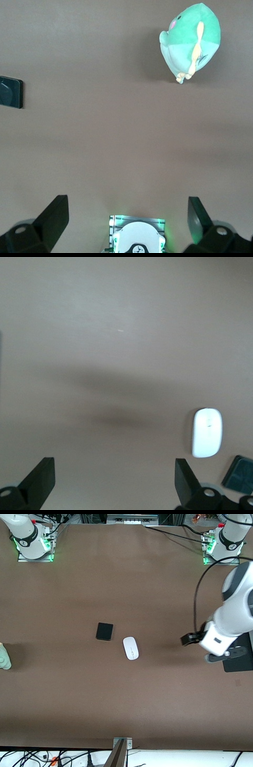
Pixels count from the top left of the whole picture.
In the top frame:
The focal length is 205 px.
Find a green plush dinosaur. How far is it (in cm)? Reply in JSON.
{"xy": [191, 40], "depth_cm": 37.4}
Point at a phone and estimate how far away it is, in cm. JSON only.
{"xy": [9, 91], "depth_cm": 58.7}
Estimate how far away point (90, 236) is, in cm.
74.7
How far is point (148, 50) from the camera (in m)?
0.552
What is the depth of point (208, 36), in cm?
36.9
